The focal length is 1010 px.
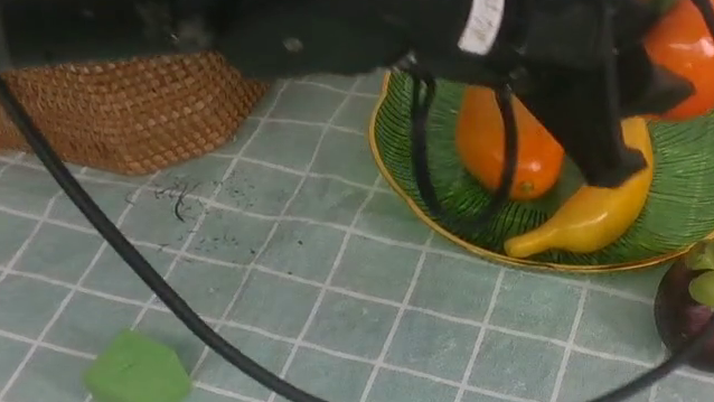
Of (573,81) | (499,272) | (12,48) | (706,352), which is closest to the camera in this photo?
(12,48)

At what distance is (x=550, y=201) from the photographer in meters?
0.582

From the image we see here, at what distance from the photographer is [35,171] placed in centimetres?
68.6

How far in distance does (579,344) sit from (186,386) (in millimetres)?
212

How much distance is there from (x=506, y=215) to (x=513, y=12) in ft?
0.769

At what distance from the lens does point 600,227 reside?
1.802 ft

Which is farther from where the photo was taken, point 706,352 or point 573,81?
point 706,352

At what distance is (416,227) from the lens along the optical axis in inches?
24.17

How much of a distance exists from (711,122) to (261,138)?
0.960 feet

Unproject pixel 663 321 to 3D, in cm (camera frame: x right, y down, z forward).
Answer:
(15.8, 6.2, 51.4)

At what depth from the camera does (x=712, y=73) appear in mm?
476

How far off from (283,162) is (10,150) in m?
0.184

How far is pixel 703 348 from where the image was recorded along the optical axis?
49.7 centimetres

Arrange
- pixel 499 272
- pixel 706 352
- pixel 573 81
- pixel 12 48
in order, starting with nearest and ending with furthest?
pixel 12 48 → pixel 573 81 → pixel 706 352 → pixel 499 272

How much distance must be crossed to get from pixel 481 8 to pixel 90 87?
0.307m

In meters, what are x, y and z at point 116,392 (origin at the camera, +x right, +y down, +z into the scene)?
(-0.121, 0.097, 0.522)

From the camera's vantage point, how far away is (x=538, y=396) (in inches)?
20.67

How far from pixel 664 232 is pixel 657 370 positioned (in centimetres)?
11.1

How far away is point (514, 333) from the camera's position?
0.554m

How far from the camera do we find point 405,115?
651 mm

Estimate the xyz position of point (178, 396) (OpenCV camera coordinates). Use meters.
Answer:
(-0.094, 0.104, 0.546)

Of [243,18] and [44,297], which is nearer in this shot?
[243,18]

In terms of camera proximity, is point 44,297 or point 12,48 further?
point 44,297
